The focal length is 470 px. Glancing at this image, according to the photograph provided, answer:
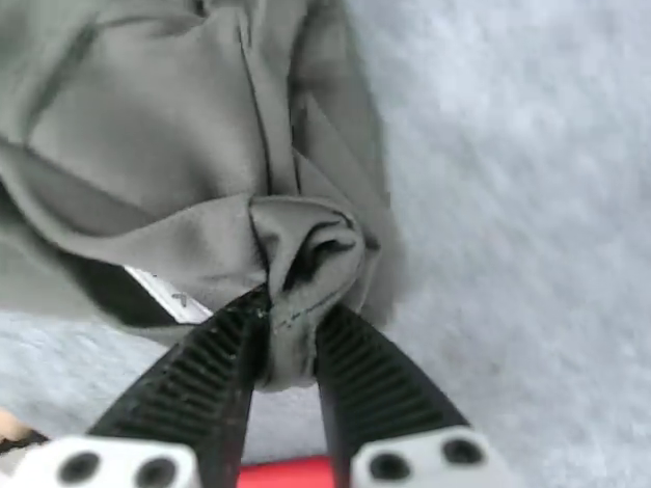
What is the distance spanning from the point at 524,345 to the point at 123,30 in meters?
0.184

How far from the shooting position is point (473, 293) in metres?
0.185

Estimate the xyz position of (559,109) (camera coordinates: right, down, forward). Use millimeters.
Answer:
(72, -41, 146)

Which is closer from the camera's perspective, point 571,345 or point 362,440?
point 362,440

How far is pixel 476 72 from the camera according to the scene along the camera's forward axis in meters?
0.142

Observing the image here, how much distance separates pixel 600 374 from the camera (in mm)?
201

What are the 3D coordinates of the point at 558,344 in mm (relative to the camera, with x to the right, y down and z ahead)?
(94, 41, 195)

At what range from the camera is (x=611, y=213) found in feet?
0.533

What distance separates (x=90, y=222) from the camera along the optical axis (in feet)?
0.483

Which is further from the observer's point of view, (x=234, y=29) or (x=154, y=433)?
(x=234, y=29)

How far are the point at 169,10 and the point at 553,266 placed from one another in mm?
153

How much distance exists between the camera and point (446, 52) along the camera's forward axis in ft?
0.460

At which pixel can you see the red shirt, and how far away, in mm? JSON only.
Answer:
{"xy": [288, 475], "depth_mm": 243}

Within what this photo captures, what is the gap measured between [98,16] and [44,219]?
63 millimetres

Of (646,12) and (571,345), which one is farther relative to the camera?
(571,345)

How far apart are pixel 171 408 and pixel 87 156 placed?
91 millimetres

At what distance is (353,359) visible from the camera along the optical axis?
4.12 inches

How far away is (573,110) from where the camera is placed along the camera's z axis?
0.478 ft
